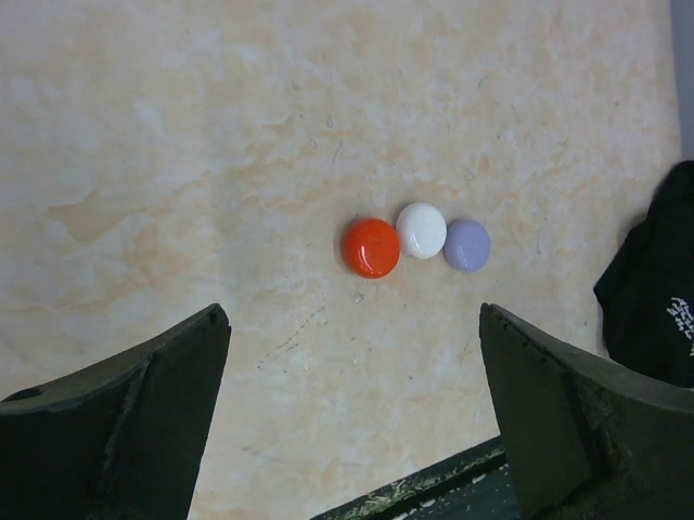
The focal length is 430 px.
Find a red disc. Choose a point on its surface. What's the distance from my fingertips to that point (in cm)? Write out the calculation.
Where the fingertips would meet: at (355, 315), depth ≈ 14.9 cm
Red disc: at (370, 243), depth ≈ 33.3 cm
Forward = object depth − fingertip depth = 33.3 − 14.9 = 18.4 cm
Right of the fingertips ≈ 1.3 cm
Down from the fingertips ≈ -3.3 cm
Total distance = √(forward² + right² + down²) = √(18.4² + 1.3² + (-3.3)²) = 18.7 cm
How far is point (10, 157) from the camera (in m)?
0.24
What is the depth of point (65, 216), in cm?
25.5
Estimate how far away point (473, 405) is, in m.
0.41
